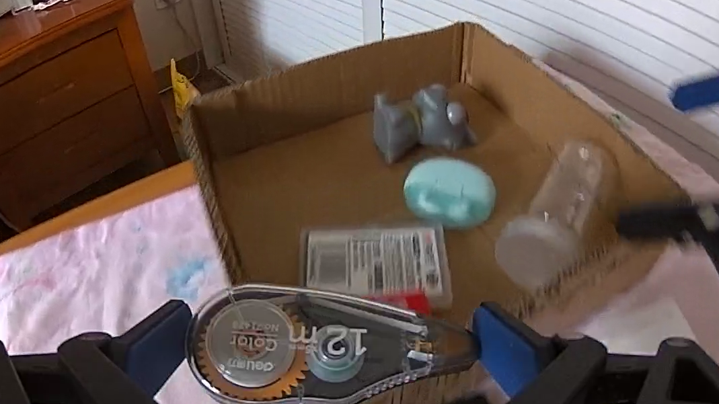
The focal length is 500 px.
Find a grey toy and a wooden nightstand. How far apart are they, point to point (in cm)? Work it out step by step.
Grey toy: pixel (431, 122), depth ≈ 35.5 cm
Wooden nightstand: pixel (57, 106), depth ≈ 96.1 cm
Offset in the image plane ≈ 68.4 cm
Depth offset = 96.1 - 35.5 = 60.6 cm
Straight-line distance = √(offset in the image plane² + depth offset²) = √(68.4² + 60.6²) = 91.4 cm
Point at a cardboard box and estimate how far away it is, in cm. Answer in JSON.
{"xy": [285, 154], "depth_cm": 39.4}
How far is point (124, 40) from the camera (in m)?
0.989
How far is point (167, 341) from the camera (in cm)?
12.4
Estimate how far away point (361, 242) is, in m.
0.300
